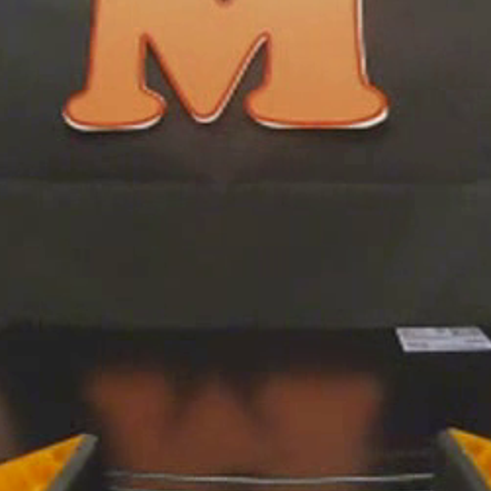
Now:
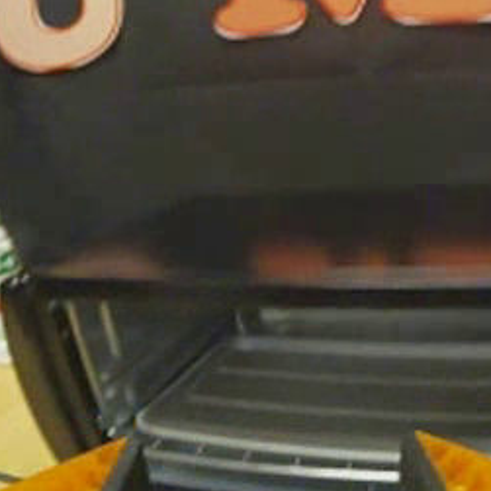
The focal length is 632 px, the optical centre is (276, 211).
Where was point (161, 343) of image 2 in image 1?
out of view
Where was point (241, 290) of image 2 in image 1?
out of view
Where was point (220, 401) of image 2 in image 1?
out of view
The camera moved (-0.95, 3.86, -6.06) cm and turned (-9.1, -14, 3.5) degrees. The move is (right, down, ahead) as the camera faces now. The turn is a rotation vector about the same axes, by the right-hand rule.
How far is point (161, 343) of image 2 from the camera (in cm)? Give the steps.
In image 1: out of view, so can't triangulate
Depth ≈ 37.8 cm
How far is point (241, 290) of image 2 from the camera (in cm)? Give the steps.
In image 1: out of view, so can't triangulate
Depth ≈ 24.5 cm
